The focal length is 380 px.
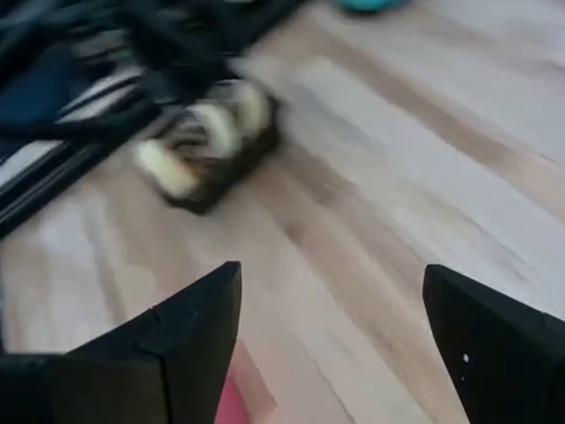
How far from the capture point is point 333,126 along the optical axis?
16.59 inches

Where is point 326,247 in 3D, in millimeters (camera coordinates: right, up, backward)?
(41, -33, -353)

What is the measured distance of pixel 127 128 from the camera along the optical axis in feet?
1.752

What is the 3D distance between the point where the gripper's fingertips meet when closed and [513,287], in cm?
23.7

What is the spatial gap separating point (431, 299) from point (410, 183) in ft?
0.884

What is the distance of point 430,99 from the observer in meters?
0.391

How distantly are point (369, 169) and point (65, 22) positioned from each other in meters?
0.279

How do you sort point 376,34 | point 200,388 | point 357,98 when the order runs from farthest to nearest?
point 376,34 → point 357,98 → point 200,388

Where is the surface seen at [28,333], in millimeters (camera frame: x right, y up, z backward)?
(-284, -137, -436)

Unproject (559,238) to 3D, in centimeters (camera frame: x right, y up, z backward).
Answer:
(21.4, -2.0, -28.4)

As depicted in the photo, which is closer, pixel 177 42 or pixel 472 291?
pixel 472 291

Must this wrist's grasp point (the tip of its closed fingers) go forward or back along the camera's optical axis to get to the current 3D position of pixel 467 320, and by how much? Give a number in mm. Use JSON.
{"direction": "back", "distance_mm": 27}

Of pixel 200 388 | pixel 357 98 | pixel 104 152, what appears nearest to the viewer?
pixel 200 388

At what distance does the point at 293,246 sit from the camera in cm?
36.7

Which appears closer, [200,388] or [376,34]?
[200,388]

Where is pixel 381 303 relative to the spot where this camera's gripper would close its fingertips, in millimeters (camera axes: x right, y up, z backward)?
(67, -56, -202)

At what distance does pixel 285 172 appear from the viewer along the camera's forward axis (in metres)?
0.414

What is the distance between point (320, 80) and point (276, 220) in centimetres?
19.2

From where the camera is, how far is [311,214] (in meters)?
0.376

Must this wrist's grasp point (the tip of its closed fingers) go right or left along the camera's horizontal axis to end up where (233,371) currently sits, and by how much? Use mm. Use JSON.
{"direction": "left", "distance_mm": 57}

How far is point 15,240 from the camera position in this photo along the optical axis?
1.733 feet

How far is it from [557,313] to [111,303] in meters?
0.409

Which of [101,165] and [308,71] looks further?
[101,165]

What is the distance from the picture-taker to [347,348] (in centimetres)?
30.3

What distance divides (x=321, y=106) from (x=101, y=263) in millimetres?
312

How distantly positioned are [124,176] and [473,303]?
0.502m

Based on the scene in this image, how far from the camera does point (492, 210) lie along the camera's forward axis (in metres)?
0.313
